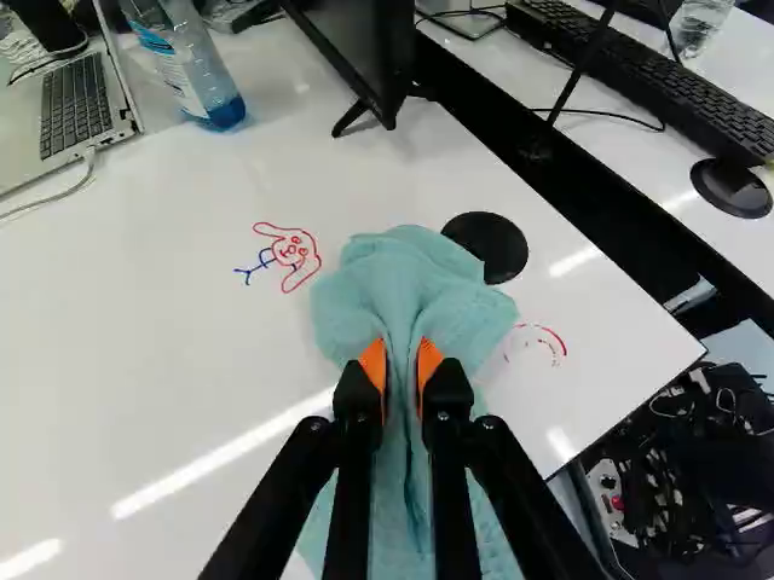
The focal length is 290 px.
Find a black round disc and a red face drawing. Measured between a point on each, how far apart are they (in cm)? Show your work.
Black round disc: at (490, 236), depth ≈ 29.7 cm
Red face drawing: at (294, 248), depth ≈ 30.1 cm
Offset across the image ≈ 20.3 cm
Depth offset = 30.1 - 29.7 = 0.4 cm
Straight-line distance = √(offset across the image² + depth offset²) = √(20.3² + 0.4²) = 20.3 cm
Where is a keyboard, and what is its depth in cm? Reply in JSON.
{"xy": [697, 99], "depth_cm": 32.9}
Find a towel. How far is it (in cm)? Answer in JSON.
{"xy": [406, 284], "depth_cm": 19.9}
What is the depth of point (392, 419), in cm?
15.7
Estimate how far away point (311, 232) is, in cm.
30.9
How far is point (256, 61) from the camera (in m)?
0.466
